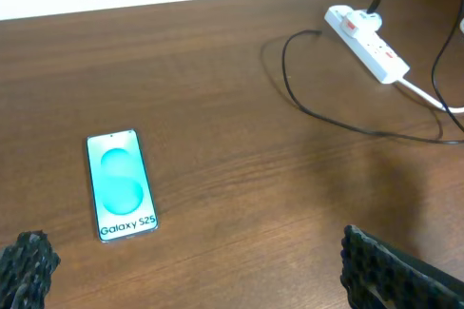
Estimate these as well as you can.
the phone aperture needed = 69 millimeters.
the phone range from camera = 366 millimeters.
